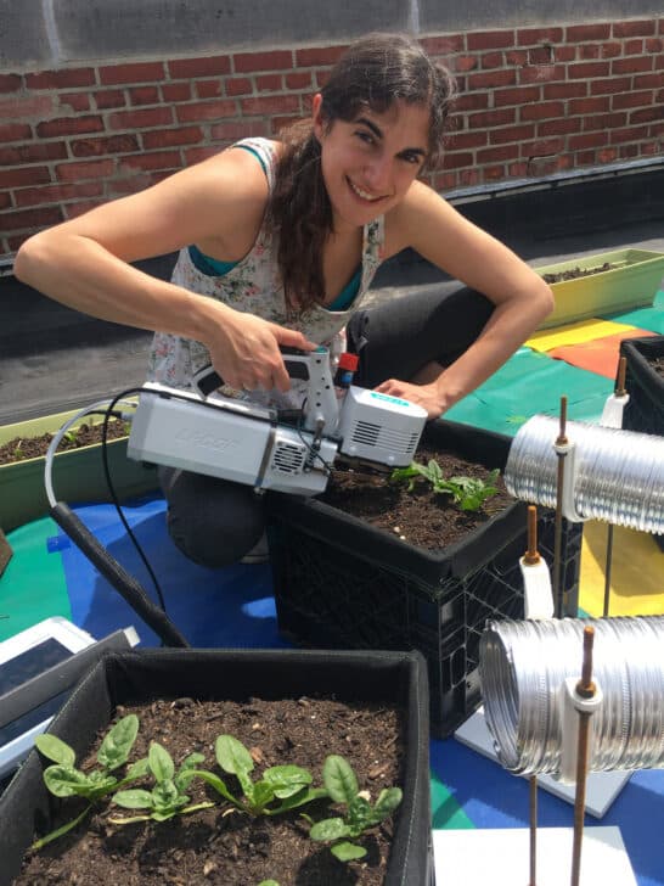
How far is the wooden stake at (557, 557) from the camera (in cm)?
90.3
